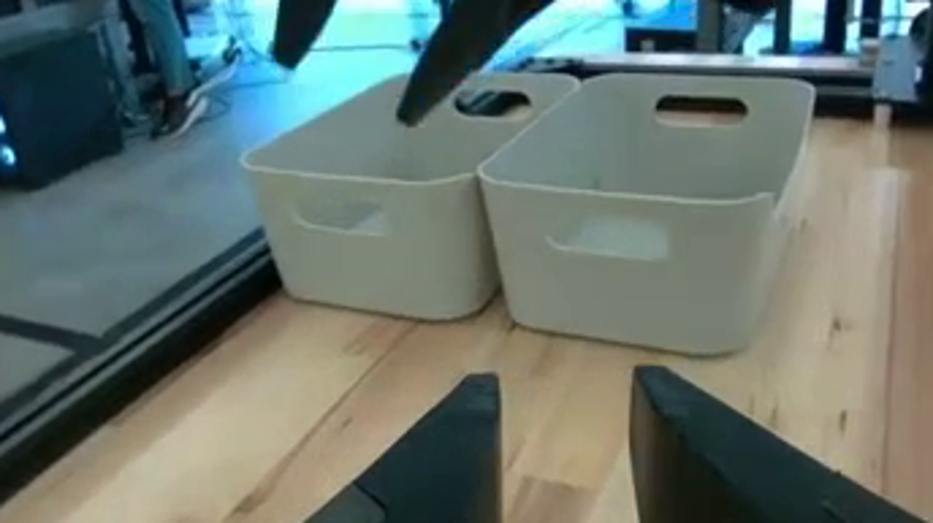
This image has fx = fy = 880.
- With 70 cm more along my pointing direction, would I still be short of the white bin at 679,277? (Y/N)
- N.
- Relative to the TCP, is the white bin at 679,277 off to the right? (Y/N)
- Y.
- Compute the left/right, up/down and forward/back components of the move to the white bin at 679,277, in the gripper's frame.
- Right: 7.7 cm, down: 8.7 cm, forward: 26.7 cm.
